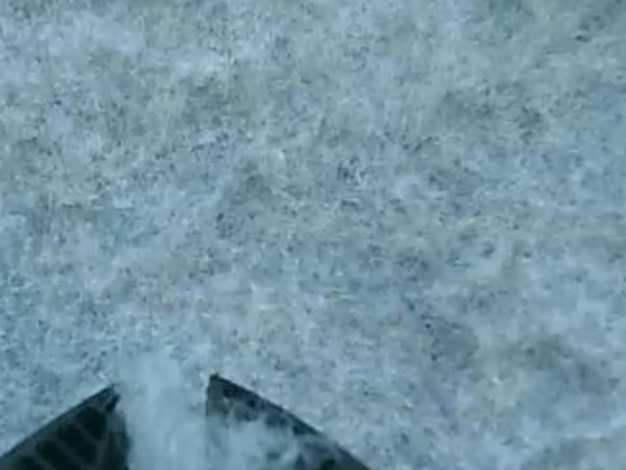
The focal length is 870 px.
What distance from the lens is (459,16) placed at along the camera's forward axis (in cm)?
14.5

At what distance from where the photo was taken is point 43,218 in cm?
13.5

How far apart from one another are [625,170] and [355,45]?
0.151ft

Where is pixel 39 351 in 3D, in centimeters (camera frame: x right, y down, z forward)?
(-4.3, 1.8, 13.2)

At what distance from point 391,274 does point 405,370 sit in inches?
0.59

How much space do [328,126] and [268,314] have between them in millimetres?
32

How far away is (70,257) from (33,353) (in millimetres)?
16

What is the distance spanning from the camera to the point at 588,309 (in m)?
0.14

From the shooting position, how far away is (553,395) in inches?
5.42

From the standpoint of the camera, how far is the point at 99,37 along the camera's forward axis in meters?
0.14

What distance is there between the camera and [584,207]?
0.14 m

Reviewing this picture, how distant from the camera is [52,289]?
133mm

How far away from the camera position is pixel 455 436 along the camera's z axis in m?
0.14

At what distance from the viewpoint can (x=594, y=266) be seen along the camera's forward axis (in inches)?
5.55

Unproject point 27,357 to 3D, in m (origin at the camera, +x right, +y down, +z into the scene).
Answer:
(-0.045, 0.019, 0.132)

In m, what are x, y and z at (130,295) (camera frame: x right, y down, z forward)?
(-0.029, 0.010, 0.134)

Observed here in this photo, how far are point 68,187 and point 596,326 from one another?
0.277 feet
